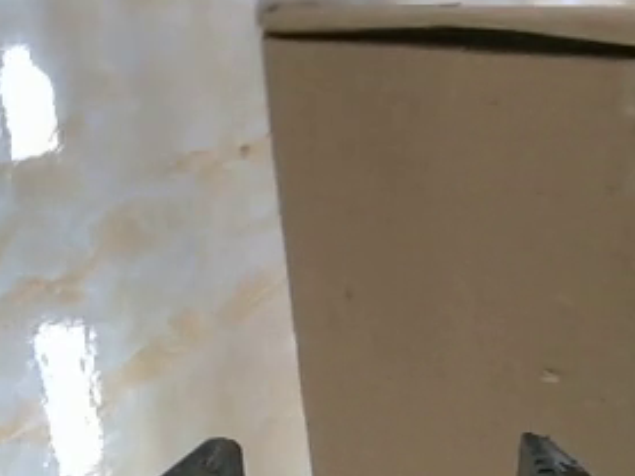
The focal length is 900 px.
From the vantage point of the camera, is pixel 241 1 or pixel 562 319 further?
pixel 241 1

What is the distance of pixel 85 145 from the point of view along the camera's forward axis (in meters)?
0.207

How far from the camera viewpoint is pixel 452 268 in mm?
195

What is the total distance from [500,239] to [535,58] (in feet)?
0.122

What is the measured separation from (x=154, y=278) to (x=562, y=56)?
4.50 inches

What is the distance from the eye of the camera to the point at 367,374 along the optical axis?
9.14 inches

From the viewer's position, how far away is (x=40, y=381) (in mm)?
209

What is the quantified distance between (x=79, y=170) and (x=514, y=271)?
99 millimetres

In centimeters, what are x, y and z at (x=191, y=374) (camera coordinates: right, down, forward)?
(-3.3, 3.6, 23.6)

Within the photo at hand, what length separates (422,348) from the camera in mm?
211

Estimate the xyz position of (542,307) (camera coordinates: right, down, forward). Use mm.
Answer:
(45, 14, 176)

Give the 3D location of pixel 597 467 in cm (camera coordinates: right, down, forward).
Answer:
(5.7, 4.6, 17.4)

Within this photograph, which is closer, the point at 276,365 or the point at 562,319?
the point at 562,319

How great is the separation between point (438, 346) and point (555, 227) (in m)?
0.050

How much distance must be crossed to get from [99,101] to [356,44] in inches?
2.31

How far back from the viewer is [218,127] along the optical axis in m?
0.229

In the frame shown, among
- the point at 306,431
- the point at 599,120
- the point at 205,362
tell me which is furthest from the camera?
the point at 306,431

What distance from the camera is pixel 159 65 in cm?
21.5

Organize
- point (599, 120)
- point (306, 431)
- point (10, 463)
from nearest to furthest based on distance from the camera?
1. point (599, 120)
2. point (10, 463)
3. point (306, 431)

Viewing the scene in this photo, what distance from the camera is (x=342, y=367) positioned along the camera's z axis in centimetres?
24.1

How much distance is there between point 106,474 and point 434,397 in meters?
0.085

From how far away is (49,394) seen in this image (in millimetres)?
211

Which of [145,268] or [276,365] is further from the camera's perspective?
[276,365]
